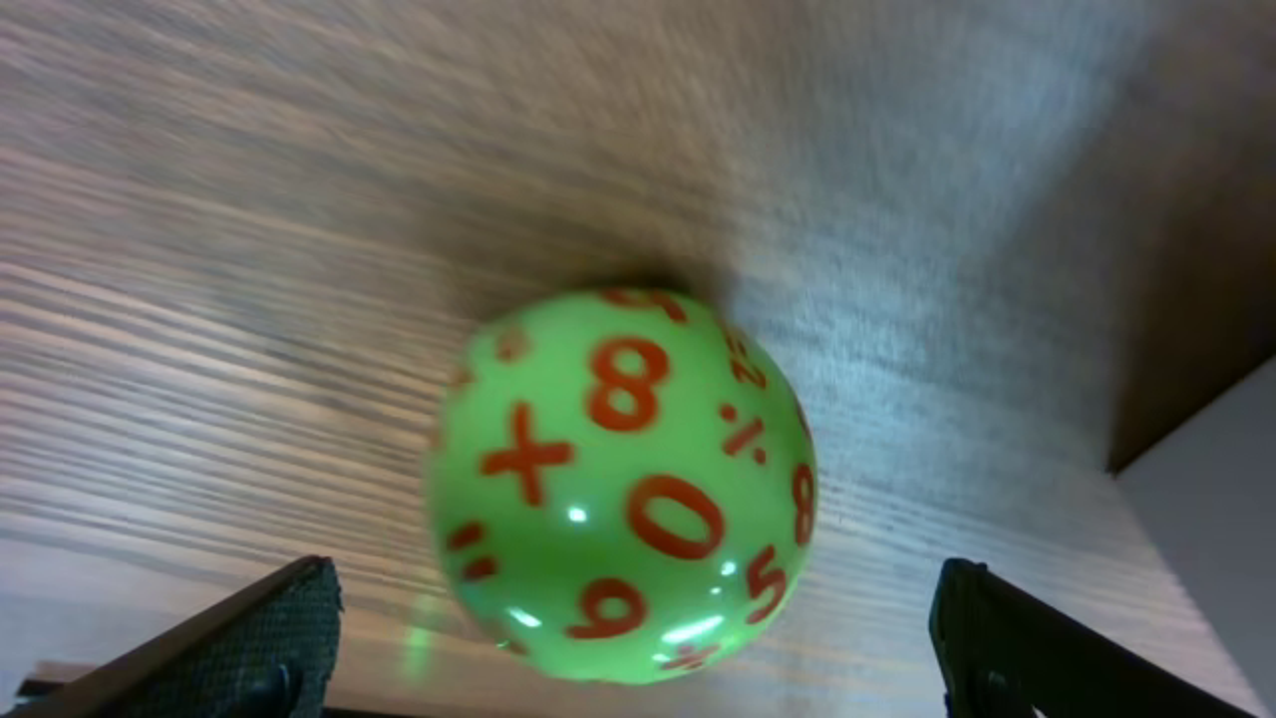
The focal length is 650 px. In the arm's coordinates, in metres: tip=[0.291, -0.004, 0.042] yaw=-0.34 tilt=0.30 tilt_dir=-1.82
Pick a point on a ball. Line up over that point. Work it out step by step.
Ball: at (623, 479)
Where the gripper would land: (633, 590)
Error right in the picture ~ -0.001 m
Error up in the picture ~ 0.024 m
Picture right, in the arm's axes = (cos(yaw), sin(yaw)) = (cos(-0.34), sin(-0.34)) = (0.943, -0.333)
Picture up, in the arm's axes = (-sin(yaw), cos(yaw)) = (0.333, 0.943)
Move = error right * picture right + error up * picture up = -0.001 * (0.943, -0.333) + 0.024 * (0.333, 0.943) = (0.007, 0.023) m
Target = tip + move = (0.291, -0.004) + (0.007, 0.023) = (0.298, 0.019) m
Length of the move = sqrt(0.007**2 + 0.023**2) = 0.024 m
Lined up to begin with (within 0.02 m)? 0.024 >= 0.02, so no
